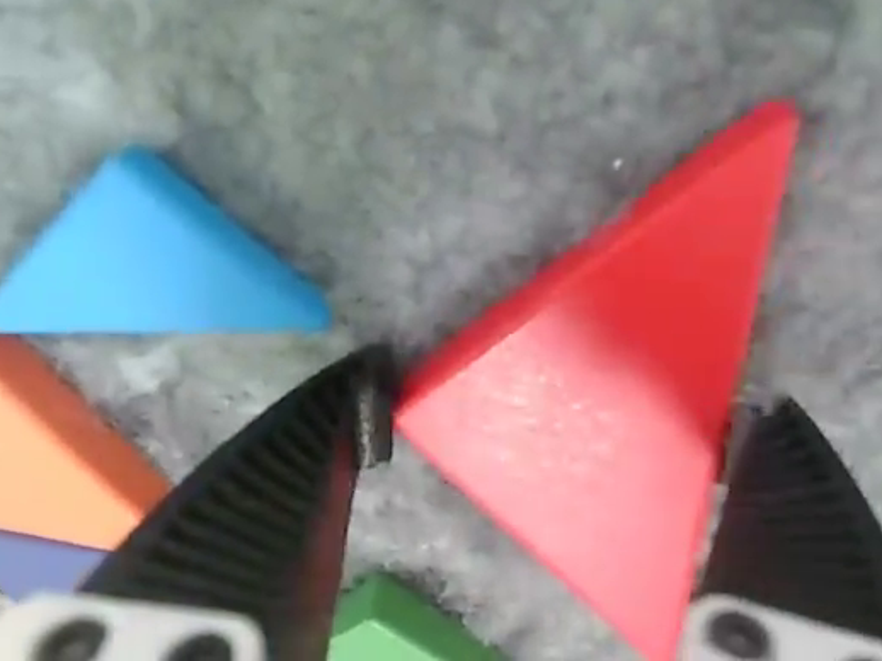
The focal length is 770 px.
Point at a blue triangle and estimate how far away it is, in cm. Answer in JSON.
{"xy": [147, 261], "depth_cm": 9.9}
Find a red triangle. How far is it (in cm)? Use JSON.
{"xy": [610, 389], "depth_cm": 10.6}
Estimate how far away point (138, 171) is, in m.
0.095
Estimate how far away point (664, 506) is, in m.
0.115
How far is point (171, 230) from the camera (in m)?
0.097
